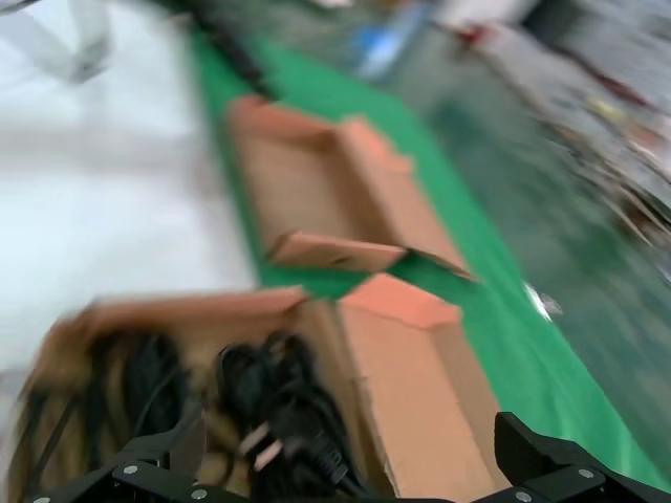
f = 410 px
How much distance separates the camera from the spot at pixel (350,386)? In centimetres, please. Somewhere near 37.0 centimetres.
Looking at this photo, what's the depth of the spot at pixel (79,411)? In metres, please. About 0.270 metres from the camera.
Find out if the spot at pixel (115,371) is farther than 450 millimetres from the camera no
